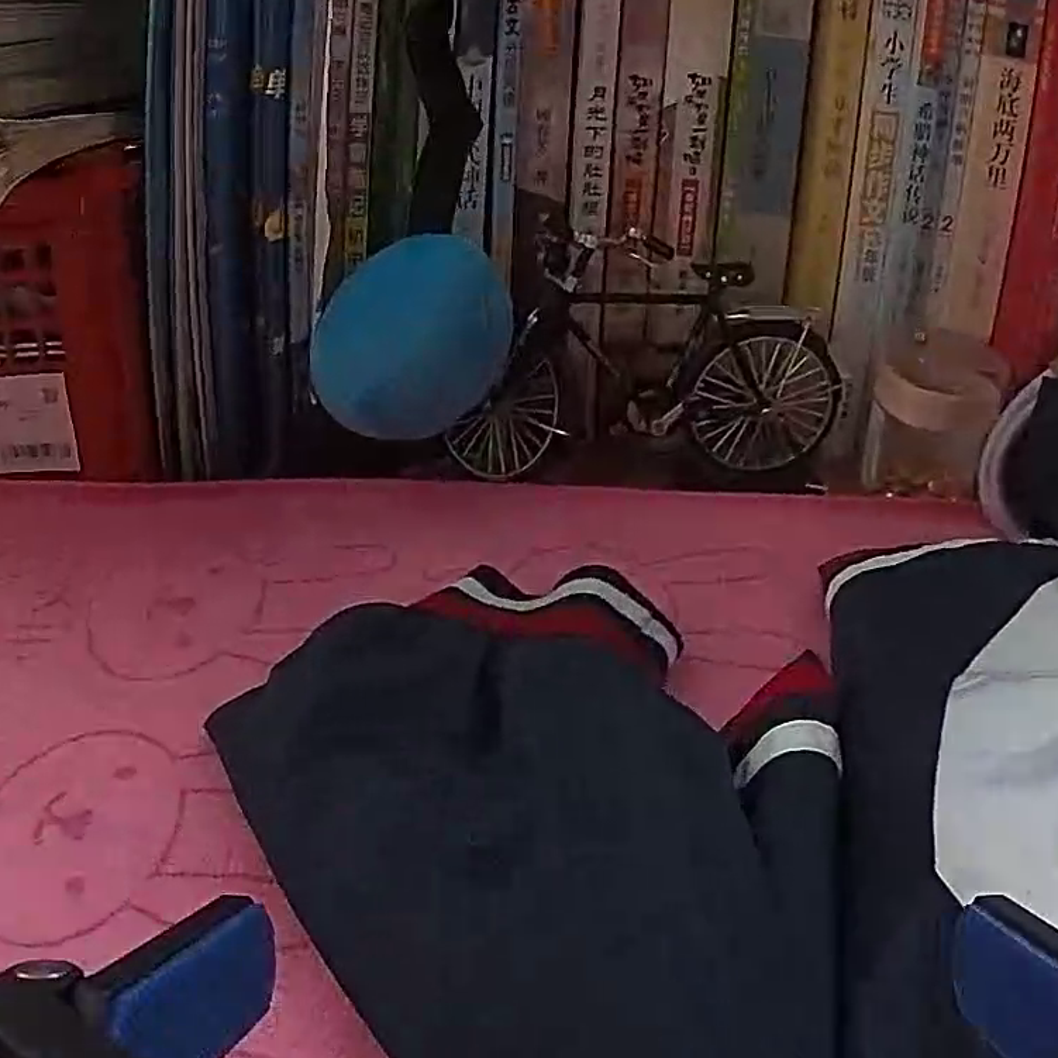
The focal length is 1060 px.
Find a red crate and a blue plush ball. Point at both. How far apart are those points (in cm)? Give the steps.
Red crate: at (34, 283), depth ~ 32.7 cm
Blue plush ball: at (410, 341), depth ~ 33.8 cm
Offset in the image plane ~ 14.8 cm
Depth offset = 33.8 - 32.7 = 1.1 cm
Total distance = sqrt(offset in the image plane**2 + depth offset**2) = sqrt(14.8**2 + 1.1**2) = 14.8 cm
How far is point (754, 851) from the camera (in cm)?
20.8
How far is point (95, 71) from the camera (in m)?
0.30
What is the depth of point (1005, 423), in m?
0.39
